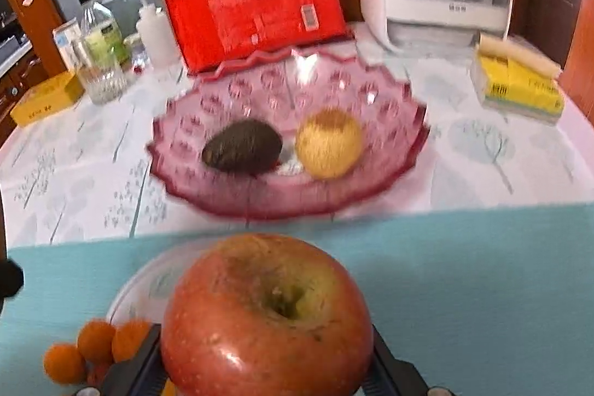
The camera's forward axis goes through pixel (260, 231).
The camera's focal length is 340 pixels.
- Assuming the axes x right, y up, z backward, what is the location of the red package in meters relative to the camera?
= -0.001, 0.365, -0.446
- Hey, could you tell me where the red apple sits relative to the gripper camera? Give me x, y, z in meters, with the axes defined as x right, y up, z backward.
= 0.001, -0.022, -0.077
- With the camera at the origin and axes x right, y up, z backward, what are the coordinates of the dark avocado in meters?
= -0.019, 0.091, -0.315
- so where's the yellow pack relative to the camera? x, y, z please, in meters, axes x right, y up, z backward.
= 0.344, 0.209, -0.320
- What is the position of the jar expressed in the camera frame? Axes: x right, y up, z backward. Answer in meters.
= -0.328, 0.395, -0.535
